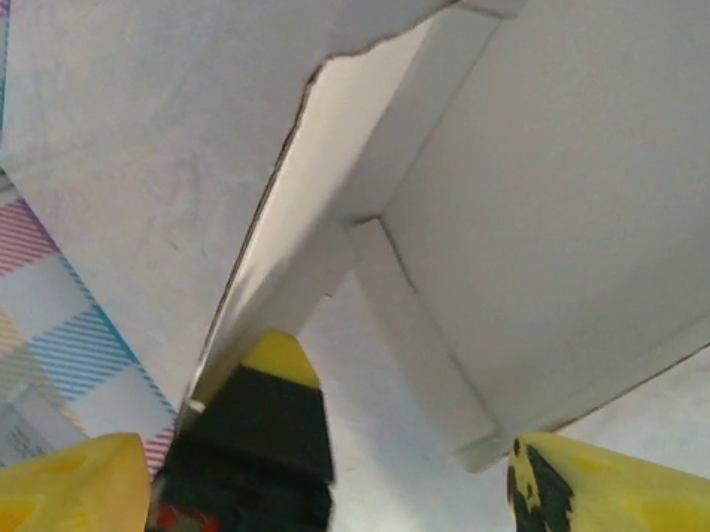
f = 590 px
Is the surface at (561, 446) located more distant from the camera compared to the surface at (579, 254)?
no
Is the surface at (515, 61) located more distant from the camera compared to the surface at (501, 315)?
no
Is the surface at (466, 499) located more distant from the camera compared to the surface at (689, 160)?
yes
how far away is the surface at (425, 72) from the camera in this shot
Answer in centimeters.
Roughly 26.7 centimeters.
